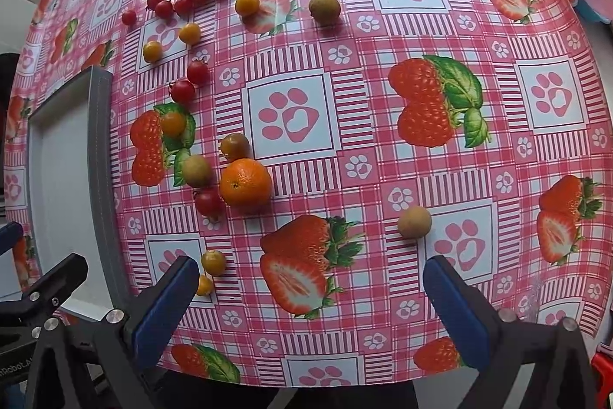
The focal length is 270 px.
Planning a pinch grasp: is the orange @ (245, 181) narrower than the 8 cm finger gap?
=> Yes
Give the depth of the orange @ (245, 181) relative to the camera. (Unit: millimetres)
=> 181 mm
